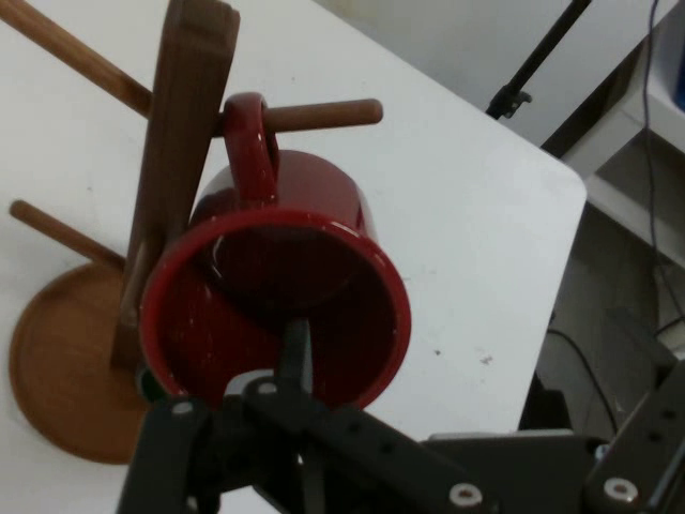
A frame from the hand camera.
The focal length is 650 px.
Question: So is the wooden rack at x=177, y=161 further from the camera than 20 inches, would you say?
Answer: Nope

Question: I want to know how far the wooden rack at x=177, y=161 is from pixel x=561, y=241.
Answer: 19.0 inches

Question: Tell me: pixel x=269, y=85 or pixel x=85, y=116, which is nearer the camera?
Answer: Pixel x=85, y=116

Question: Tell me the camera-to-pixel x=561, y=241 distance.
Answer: 25.6 inches

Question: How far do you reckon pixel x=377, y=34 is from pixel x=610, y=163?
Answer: 19.7 inches

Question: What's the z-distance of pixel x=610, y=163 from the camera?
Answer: 48.3 inches

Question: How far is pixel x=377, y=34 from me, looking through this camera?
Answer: 44.2 inches

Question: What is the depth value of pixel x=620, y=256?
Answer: 56.4 inches

